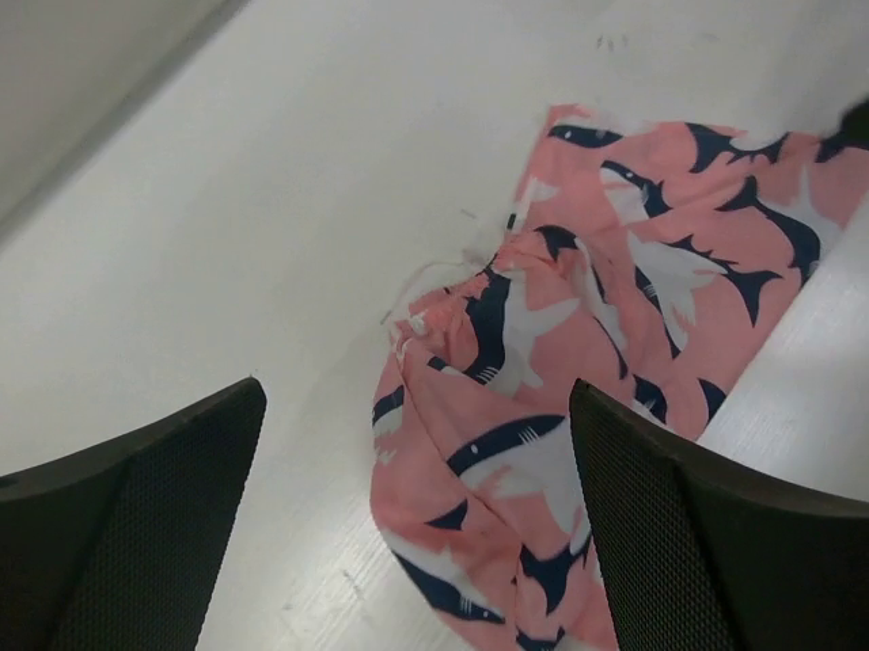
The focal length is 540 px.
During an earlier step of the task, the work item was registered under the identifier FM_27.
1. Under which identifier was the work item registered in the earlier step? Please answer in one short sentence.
The work item was registered under the identifier FM_27.
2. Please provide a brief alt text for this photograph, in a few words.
Pink shark-print fabric item on a white surface
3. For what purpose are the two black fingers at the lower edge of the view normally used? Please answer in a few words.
Grasping and holding objects
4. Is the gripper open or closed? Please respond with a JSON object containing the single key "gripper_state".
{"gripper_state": "open"}
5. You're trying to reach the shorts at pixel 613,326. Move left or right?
right
